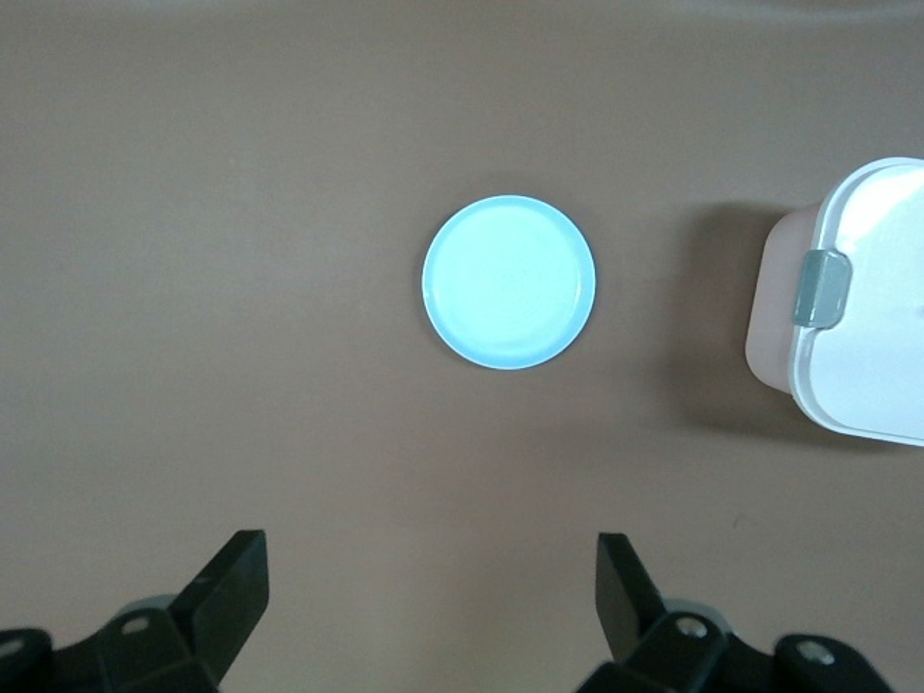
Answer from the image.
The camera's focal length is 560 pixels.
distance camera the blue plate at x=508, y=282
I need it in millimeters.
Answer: Roughly 615 mm.
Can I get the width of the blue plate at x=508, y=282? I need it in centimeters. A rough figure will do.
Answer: About 19 cm.
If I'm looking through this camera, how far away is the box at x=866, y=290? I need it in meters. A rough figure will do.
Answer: Depth: 0.47 m.
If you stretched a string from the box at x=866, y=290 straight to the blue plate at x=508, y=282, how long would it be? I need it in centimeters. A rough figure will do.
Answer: My estimate is 33 cm.
